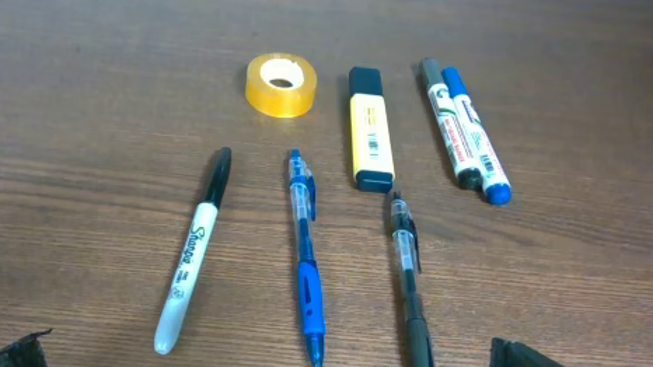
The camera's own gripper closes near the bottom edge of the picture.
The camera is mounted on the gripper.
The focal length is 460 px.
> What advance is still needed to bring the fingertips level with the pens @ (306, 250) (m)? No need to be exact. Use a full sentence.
The gripper's remaining advance to be level with the pens @ (306, 250) is 0.15 m.
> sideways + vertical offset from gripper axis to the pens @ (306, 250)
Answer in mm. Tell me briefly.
Move 17 mm to the right and 60 mm down.
